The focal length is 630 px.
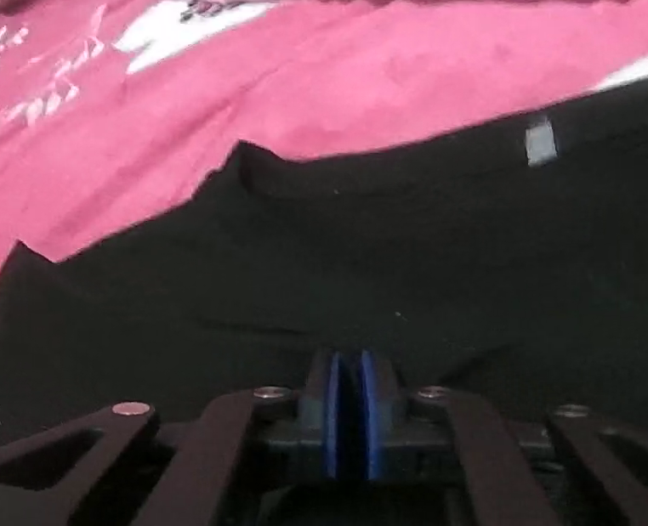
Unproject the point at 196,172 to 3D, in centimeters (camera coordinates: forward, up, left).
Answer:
(26.8, 3.8, 5.5)

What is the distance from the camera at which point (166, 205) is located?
263 mm

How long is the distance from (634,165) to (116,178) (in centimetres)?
23.2

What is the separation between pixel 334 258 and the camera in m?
0.19

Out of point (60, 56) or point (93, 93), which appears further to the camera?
point (60, 56)

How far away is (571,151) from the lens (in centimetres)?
18.0

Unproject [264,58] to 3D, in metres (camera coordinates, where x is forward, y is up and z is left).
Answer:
(0.314, 0.105, 0.031)

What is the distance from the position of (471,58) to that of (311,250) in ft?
0.34

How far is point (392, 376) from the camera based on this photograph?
0.365ft

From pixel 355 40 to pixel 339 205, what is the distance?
11.4 cm

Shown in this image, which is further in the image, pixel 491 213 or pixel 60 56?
pixel 60 56

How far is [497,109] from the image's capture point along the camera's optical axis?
209mm

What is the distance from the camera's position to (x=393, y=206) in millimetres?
197

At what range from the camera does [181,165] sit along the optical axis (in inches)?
10.94

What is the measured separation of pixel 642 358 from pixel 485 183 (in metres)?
0.08

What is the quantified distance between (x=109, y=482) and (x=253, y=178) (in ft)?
0.56

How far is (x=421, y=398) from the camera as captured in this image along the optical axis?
10.1 cm

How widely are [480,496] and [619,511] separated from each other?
0.02 meters

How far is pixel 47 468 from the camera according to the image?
7.5 centimetres

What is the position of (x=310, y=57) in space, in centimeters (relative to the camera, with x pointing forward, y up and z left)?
(29.2, 9.8, 0.7)

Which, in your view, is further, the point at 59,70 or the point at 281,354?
the point at 59,70

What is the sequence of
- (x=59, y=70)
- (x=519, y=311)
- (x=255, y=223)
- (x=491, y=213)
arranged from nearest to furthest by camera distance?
(x=519, y=311), (x=491, y=213), (x=255, y=223), (x=59, y=70)

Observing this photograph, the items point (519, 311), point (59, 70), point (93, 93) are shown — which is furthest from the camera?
point (59, 70)
